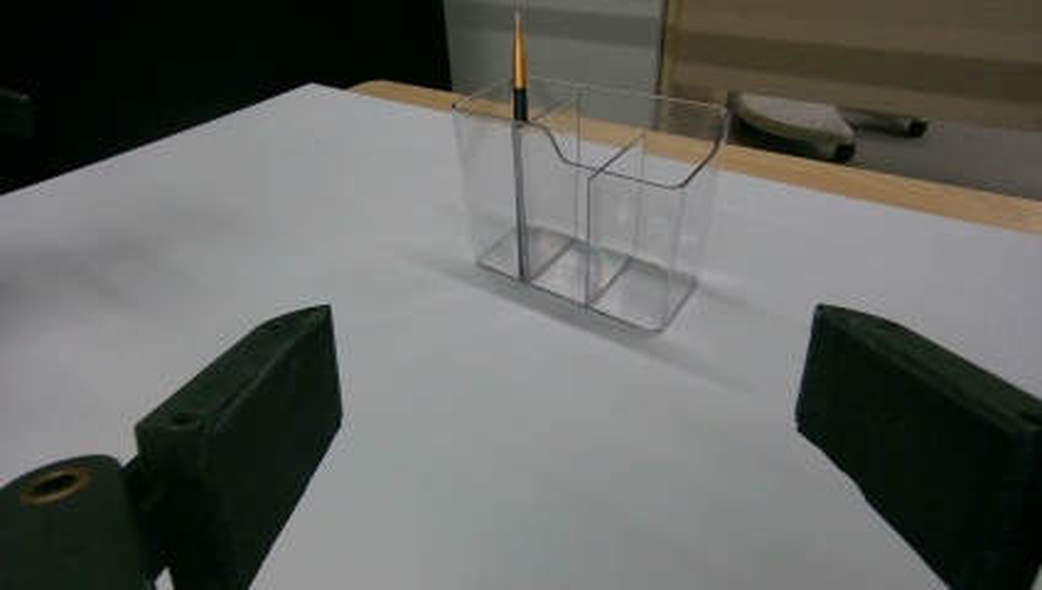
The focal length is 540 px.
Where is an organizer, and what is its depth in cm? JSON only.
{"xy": [591, 178], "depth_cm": 23.4}
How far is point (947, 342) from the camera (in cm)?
25.6
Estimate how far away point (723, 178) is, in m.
0.405
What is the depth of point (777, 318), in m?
0.279
